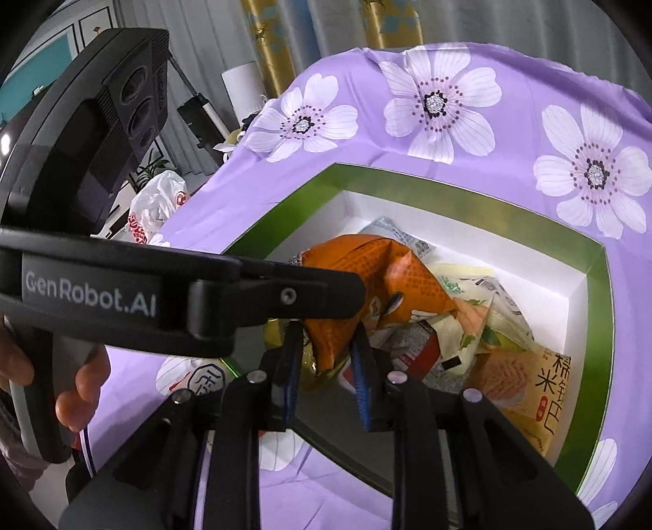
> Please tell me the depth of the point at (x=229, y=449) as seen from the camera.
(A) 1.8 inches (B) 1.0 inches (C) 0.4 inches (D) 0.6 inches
A
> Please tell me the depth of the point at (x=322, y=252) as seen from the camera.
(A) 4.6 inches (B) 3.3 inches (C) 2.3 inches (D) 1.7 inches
A
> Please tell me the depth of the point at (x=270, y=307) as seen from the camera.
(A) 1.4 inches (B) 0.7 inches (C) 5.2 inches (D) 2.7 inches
D
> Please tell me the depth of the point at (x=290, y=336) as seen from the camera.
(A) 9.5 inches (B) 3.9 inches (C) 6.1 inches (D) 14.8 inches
B
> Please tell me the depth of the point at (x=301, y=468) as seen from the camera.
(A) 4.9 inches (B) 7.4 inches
A
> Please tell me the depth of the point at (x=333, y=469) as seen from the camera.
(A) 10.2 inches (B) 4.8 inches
B
